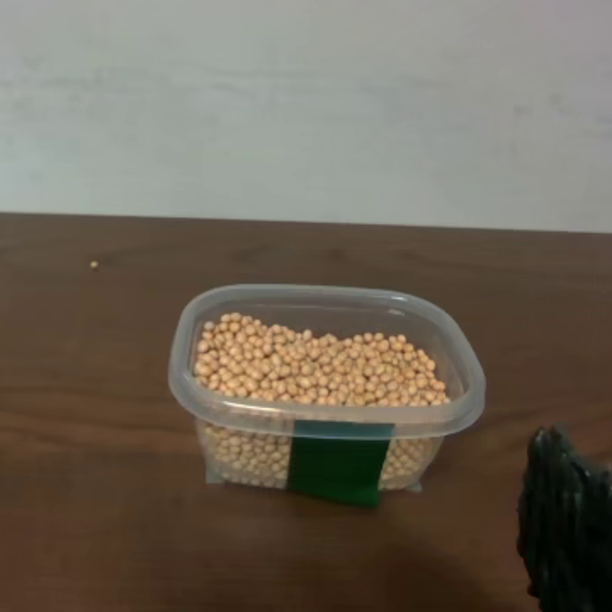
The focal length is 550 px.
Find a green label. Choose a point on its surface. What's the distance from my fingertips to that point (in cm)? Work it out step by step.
Where the fingertips would meet: pixel (235, 505), depth ≈ 9.5 cm
Green label: pixel (334, 473), depth ≈ 28.0 cm
Ahead = object depth - fingertip depth = 28.0 - 9.5 = 18.5 cm
Right of the fingertips ≈ 5.0 cm
Down from the fingertips ≈ 5.2 cm
Distance = sqrt(ahead^2 + right^2 + down^2) = sqrt(18.5^2 + 5.0^2 + 5.2^2) = 19.9 cm
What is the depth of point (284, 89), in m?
0.56
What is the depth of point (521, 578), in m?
0.26
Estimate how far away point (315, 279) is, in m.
0.50
